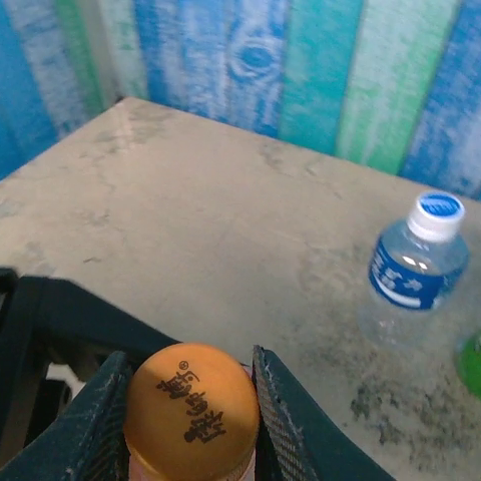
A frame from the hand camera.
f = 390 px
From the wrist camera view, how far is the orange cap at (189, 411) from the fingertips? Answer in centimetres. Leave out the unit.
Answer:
1.2
